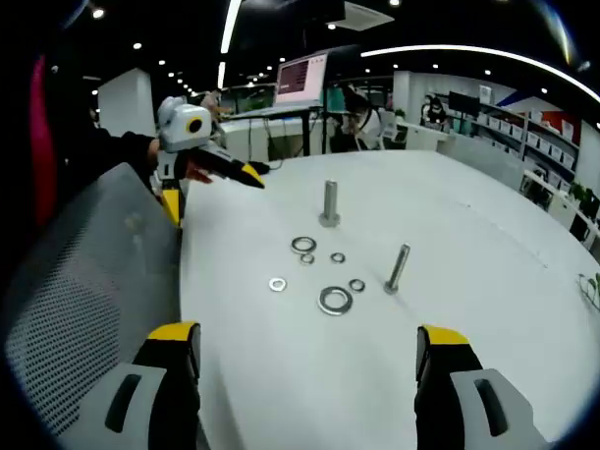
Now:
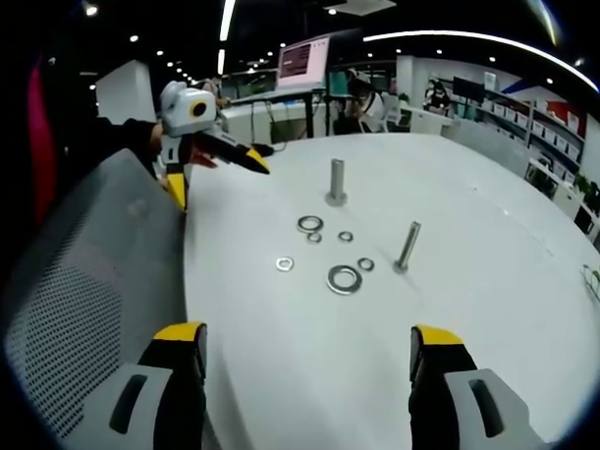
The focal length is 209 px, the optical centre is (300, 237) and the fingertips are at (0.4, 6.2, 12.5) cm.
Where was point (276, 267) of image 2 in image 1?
[269, 287]
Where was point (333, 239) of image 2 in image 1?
[325, 260]
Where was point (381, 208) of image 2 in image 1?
[373, 229]
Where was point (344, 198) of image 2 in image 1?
[337, 219]
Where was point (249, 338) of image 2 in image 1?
[245, 354]
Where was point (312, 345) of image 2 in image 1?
[304, 363]
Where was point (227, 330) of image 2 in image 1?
[223, 345]
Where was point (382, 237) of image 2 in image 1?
[373, 258]
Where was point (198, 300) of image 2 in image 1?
[194, 313]
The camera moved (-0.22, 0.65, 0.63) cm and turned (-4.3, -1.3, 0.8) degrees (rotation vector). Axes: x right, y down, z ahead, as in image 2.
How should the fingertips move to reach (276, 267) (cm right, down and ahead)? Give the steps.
Same point in image 1: (269, 287)
Lens distortion: small
Corrected for the turn = (269, 287) rotated by (4.3, 1.3, -0.8) degrees = (275, 271)
Disparity in y = 271 - 267 = 4 px, too small to triangulate
Depth ≈ 22.0 cm
Right of the camera = (x - centre x) × depth / focal length = (276 - 300) × 22.0 / 209 = -2.5 cm
Down from the camera = (y - centre y) × depth / focal length = (267 - 237) × 22.0 / 209 = 3.2 cm
From the fingertips = (right, down, depth) - fingertips = (-2.5, 3.2, 22.0) - (0.4, 6.2, 12.5) = (-2.9, -3.0, 9.5) cm
Between the fingers? no
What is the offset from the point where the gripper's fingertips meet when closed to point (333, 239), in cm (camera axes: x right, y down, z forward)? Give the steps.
Same point in image 1: (325, 260)
Lens distortion: small
Corrected for the turn = (325, 260) rotated by (4.3, 1.3, -0.8) degrees = (330, 244)
Disparity in y = 244 - 239 = 5 px, too small to triangulate
Depth ≈ 25.0 cm
Right of the camera = (x - centre x) × depth / focal length = (333 - 300) × 25.0 / 209 = 3.9 cm
Down from the camera = (y - centre y) × depth / focal length = (239 - 237) × 25.0 / 209 = 0.2 cm
From the fingertips = (right, down, depth) - fingertips = (3.9, 0.2, 25.0) - (0.4, 6.2, 12.5) = (3.5, -6.0, 12.5) cm
Between the fingers? no
